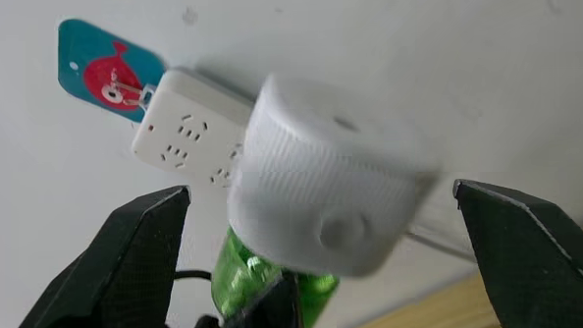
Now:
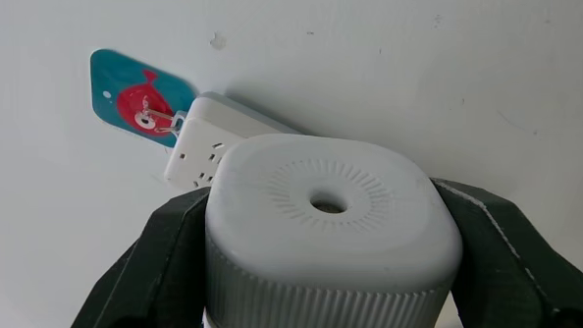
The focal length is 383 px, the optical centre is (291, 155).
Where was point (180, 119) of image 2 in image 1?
[148, 92]
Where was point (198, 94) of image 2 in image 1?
[168, 68]
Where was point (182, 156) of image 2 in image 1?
[150, 128]
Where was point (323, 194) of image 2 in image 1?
moved
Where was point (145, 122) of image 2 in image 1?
[113, 95]
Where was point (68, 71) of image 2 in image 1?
[39, 40]
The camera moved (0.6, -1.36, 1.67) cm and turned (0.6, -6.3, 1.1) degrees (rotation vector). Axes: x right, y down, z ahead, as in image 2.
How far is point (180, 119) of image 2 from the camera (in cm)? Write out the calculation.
Match in image 1: (148, 92)
Lens distortion: small
Without the rotation = (148, 92) rotated by (-0.6, 6.3, -1.1) degrees = (193, 100)
Shift in y = 100 - 119 = -19 px
Pixels from centre = 100 - 155 = -55 px
Depth = (focal length × move down - pixels from centre × move ahead) / shift = (383 × (-1.36) - (-55) × 1.67) / (-19) = (-520.88 - (-91.85)) / (-19) = -429.03 / (-19) = 22.6 cm
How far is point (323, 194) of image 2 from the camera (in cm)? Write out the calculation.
Match in image 1: it moved, so can't triangulate
Depth ≈ 9.1 cm
